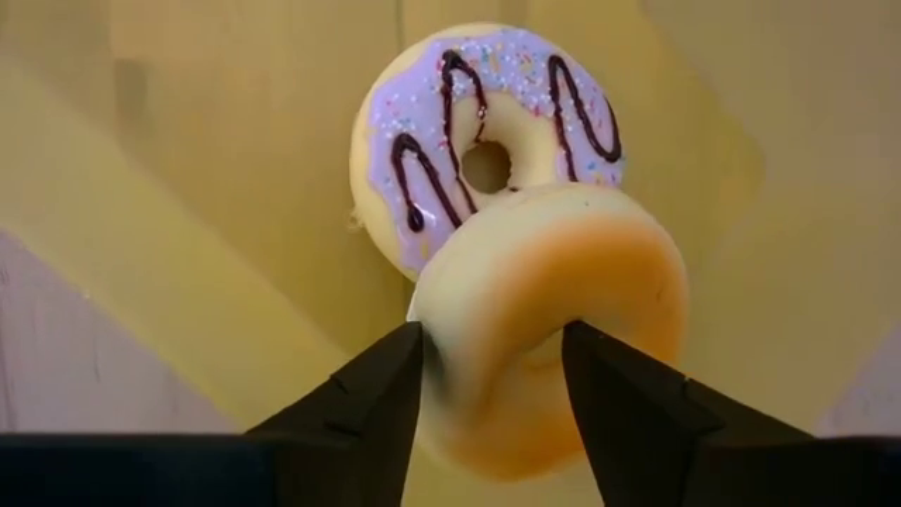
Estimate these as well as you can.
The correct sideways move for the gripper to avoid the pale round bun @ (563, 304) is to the left.
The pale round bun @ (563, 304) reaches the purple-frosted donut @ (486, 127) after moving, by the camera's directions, 1.6 cm left, 4.8 cm up and 2.6 cm forward.
